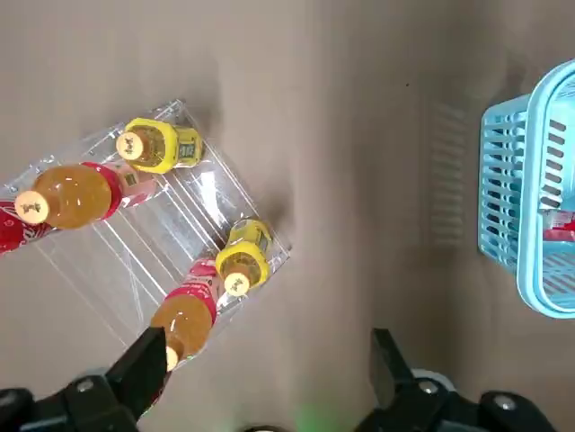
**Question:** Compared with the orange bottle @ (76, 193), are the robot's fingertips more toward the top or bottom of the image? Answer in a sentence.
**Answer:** The robot's fingertips are closer to the bottom edge than the orange bottle @ (76, 193).

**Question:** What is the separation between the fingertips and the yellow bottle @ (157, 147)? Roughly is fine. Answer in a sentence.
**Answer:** Distance from the claw tips to the yellow bottle @ (157, 147) is estimated at 30 cm.

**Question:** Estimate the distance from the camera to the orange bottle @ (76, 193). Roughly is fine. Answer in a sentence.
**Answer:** Relative to the camera, the orange bottle @ (76, 193) sits at a depth of 33 cm.

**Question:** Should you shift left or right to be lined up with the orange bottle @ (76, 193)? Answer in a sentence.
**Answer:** Relative to the end effector, the orange bottle @ (76, 193) falls on the left.

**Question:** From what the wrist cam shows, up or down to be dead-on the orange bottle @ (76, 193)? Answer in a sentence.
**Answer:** In the gripper's camera frame, the direction toward the orange bottle @ (76, 193) is up.

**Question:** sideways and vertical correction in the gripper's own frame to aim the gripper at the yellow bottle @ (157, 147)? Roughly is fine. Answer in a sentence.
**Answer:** It's 14 cm to the left and 10 cm up in the gripper's frame.

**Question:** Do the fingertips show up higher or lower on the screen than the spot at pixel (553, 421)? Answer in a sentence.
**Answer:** The fingertips are higher in the frame.

